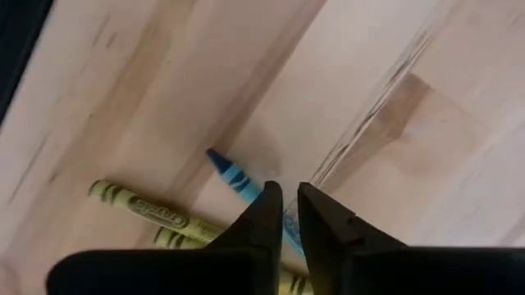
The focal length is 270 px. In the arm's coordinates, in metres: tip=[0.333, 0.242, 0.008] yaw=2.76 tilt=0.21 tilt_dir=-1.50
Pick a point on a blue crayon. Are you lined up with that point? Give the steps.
Blue crayon: pixel (234, 174)
Where the gripper would land: (292, 182)
Offset right in the picture ≈ -0.027 m
Offset up in the picture ≈ 0.004 m
Picture right, in the arm's axes = (cos(yaw), sin(yaw)) = (cos(2.76), sin(2.76)) = (-0.928, 0.372)
Picture up, in the arm's axes = (-sin(yaw), cos(yaw)) = (-0.372, -0.928)
Move = offset right × picture right + offset up × picture up = -0.027 × (-0.928, 0.372) + 0.004 × (-0.372, -0.928) = (0.024, -0.014) m
Goal = tip + move = (0.333, 0.242) + (0.024, -0.014) = (0.357, 0.228) m
Distance to move = √(0.024² + (-0.014)²) = 0.028 m
Lined up (within 0.02 m)? 0.028 ≥ 0.02, so no
